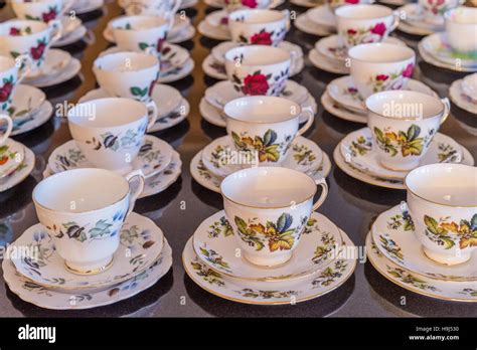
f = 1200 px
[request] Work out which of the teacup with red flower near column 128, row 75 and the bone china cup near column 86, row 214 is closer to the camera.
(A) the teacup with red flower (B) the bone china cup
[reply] (B)
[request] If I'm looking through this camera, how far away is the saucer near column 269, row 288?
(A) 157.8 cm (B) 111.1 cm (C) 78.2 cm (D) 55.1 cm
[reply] (B)
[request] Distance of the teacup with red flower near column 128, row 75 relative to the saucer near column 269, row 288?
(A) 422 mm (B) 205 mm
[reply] (A)
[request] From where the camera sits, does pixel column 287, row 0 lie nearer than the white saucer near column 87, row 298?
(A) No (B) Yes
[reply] (A)
